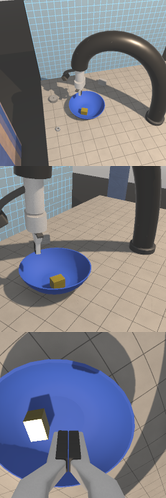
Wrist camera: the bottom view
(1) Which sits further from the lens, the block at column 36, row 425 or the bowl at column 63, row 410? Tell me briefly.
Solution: The bowl, by depth.
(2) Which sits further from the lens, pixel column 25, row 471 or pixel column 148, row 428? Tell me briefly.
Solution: Pixel column 148, row 428, by depth.
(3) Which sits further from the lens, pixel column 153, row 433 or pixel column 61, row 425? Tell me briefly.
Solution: Pixel column 153, row 433, by depth.
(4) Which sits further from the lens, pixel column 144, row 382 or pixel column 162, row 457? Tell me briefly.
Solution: Pixel column 162, row 457, by depth.
